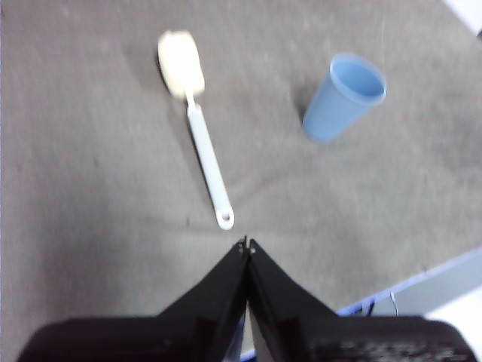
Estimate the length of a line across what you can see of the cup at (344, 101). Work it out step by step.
Real size: about 6.8 cm
Edges: (319, 88), (365, 112)
Size in pixels = sqrt((365 - 319)^2 + (112 - 88)^2) = 52 px
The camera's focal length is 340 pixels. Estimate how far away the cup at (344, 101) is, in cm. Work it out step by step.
Distance from the camera = focal length * real size / size in pixels = 340 * 6.8 / 52 = 44.5 cm
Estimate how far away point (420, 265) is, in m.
0.46
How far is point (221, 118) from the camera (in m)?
0.47
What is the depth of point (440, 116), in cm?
64.2
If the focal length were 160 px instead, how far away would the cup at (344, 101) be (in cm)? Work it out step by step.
Distance from the camera = focal length * real size / size in pixels = 160 * 6.8 / 52 = 20.9 cm
